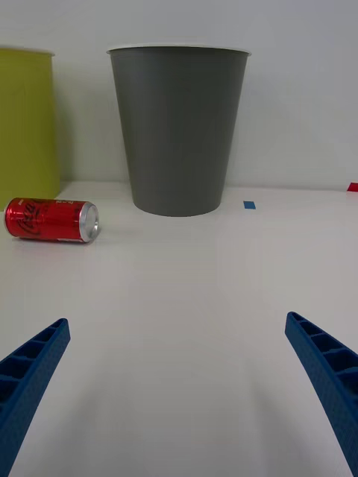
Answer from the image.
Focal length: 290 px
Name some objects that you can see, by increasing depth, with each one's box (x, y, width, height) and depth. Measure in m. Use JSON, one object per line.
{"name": "red soda can", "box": [4, 198, 94, 44], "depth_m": 0.357}
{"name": "dark gray bin", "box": [110, 46, 139, 170], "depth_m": 0.379}
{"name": "yellow-green bin", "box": [0, 46, 60, 164], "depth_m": 0.461}

